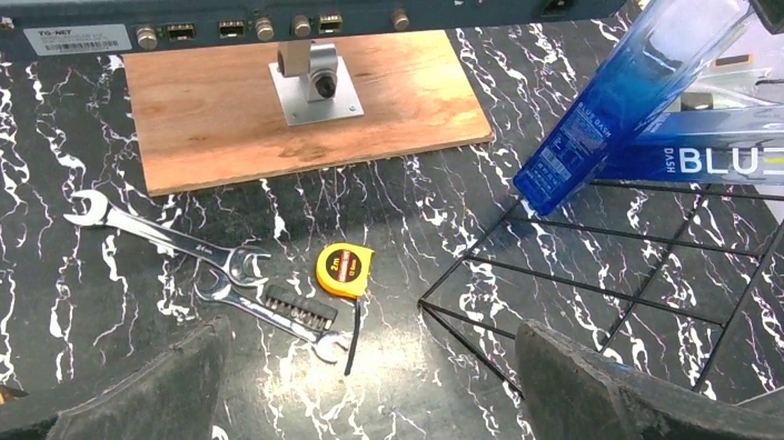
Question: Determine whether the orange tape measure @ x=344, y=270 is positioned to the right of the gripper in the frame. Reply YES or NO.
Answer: NO.

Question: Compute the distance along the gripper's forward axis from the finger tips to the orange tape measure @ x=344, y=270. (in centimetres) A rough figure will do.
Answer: ~25 cm.

